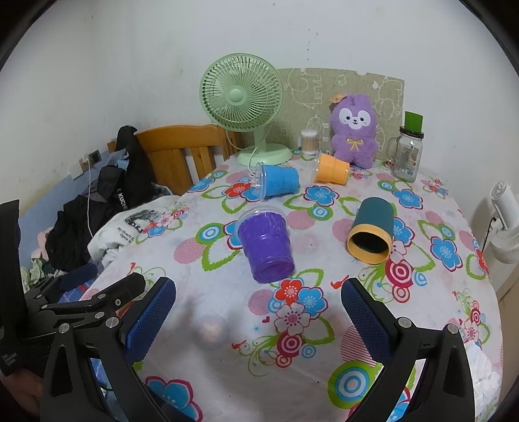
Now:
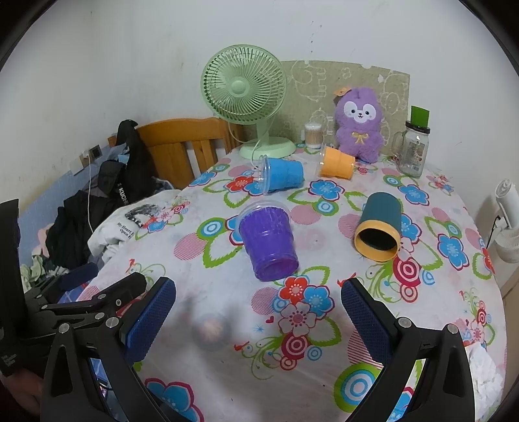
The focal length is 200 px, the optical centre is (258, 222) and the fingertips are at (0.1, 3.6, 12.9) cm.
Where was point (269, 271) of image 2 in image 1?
[266, 273]
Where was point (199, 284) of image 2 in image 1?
[199, 286]
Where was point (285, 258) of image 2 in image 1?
[282, 261]
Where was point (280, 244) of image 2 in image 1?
[277, 248]
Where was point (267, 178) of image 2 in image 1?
[263, 184]
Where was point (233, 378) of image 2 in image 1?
[231, 377]
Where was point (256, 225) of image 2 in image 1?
[256, 229]
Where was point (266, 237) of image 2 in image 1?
[265, 241]
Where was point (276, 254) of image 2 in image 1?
[274, 256]
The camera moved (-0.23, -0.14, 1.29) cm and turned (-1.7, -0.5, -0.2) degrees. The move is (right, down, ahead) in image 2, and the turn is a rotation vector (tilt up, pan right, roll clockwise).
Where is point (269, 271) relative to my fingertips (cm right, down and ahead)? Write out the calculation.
In image 1: (266, 273)
Lens distortion: small
Corrected for the turn = (266, 273) rotated by (1.7, 0.5, 0.2) degrees = (268, 267)
Disparity in y = 267 - 271 = -4 px, too small to triangulate
Depth by eye ≈ 22.9 cm
Right of the camera ≈ 1.3 cm
Down from the camera ≈ 5.8 cm
Offset = (right, down, depth) - fingertips = (1.3, 5.8, 22.9) - (0.1, 3.6, 12.9) = (1.2, 2.2, 10.0) cm
Would the fingertips close on that exact spot? no
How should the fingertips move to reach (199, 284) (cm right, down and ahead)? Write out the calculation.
In image 1: (199, 286)
Lens distortion: small
Corrected for the turn = (199, 286) rotated by (1.7, 0.5, 0.2) degrees = (201, 279)
Disparity in y = 279 - 284 = -5 px, too small to triangulate
Depth by eye ≈ 25.2 cm
Right of the camera ≈ -7.9 cm
Down from the camera ≈ 8.3 cm
Offset = (right, down, depth) - fingertips = (-7.9, 8.3, 25.2) - (0.1, 3.6, 12.9) = (-8.0, 4.7, 12.3) cm
Would the fingertips close on that exact spot? no
